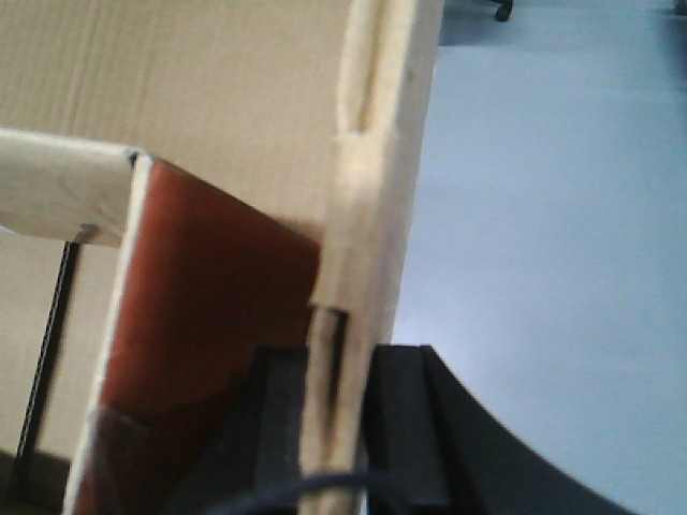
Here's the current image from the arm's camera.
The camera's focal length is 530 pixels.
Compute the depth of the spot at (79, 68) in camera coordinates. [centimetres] 29.2
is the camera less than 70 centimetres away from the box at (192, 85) Yes.
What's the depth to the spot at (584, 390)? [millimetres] 1029
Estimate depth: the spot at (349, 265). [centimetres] 9.2
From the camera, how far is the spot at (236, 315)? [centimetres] 16.7
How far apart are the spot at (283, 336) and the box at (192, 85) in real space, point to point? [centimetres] 15.5
